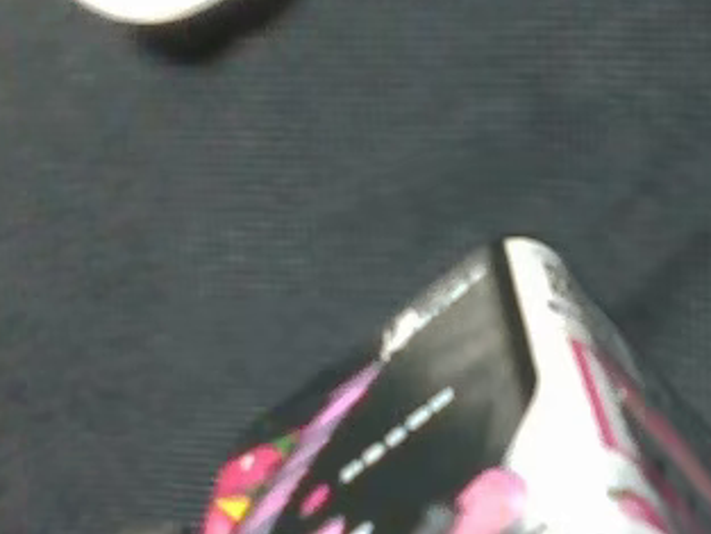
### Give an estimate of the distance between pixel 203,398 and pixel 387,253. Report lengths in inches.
2.1

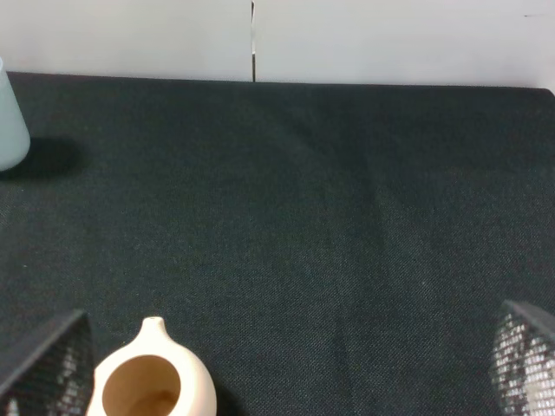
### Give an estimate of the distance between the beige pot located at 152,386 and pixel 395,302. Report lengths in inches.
8.0

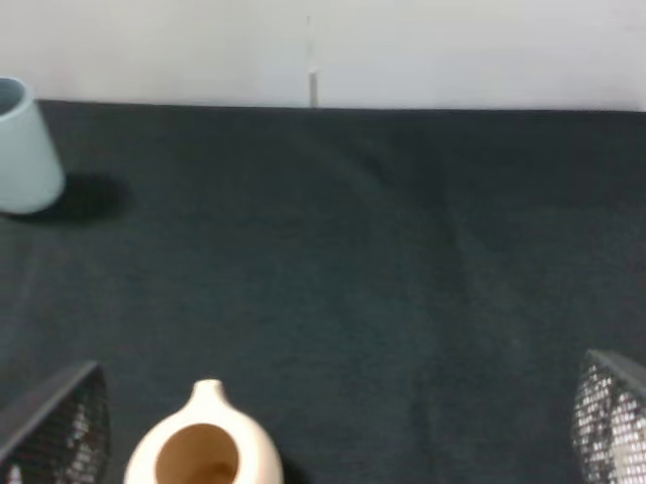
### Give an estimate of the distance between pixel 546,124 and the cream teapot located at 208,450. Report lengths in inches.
18.5

